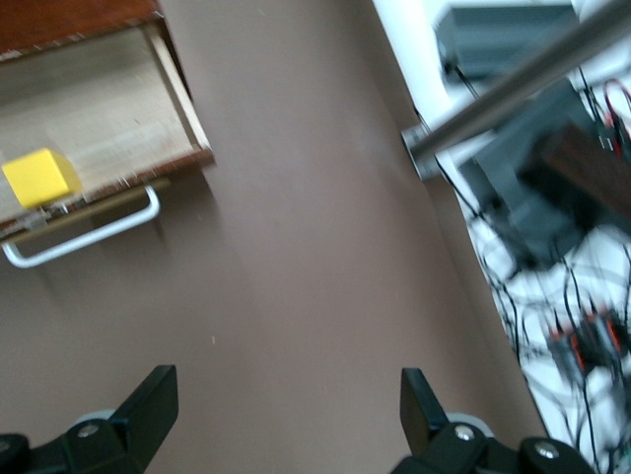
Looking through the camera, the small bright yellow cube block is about 396 millimetres away.
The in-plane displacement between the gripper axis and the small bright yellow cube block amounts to 277 millimetres left and 96 millimetres up.
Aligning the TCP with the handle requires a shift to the left.
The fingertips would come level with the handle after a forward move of 329 millimetres.
